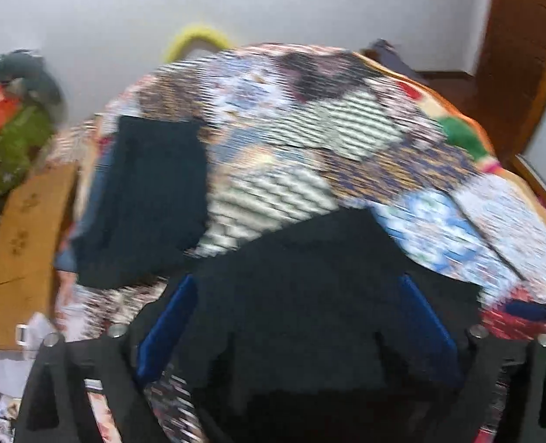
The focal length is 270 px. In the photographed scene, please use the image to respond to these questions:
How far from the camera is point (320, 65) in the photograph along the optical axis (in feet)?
1.954

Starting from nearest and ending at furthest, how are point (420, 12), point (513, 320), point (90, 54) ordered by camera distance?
point (513, 320), point (90, 54), point (420, 12)

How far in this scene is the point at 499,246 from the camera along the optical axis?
0.854ft

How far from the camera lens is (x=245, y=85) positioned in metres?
0.606

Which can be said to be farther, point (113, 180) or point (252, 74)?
point (252, 74)

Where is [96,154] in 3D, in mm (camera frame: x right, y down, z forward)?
(-418, -147, 516)

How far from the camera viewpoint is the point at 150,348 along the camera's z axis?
0.073 meters

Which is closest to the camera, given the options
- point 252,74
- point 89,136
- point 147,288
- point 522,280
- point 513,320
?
point 513,320

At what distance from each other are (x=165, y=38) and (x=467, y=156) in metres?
1.438

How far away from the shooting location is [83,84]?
1091mm

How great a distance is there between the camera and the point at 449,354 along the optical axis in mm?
63

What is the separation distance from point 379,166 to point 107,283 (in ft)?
1.568

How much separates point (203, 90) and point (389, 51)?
4.396ft

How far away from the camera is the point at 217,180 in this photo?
1.331 ft

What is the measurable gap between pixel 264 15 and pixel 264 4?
7.2cm

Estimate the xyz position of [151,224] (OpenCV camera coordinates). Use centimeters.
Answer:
(-18.7, 0.7, 38.4)

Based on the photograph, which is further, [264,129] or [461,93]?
[461,93]

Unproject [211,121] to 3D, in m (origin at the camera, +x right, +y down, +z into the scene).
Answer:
(-0.143, -0.225, 0.570)

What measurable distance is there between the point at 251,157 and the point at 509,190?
40.1 centimetres

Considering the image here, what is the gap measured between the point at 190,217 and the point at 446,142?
0.454 m

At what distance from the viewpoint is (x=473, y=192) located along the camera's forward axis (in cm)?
31.5

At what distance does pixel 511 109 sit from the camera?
1.188 metres

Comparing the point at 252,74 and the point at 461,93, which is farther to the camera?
the point at 461,93
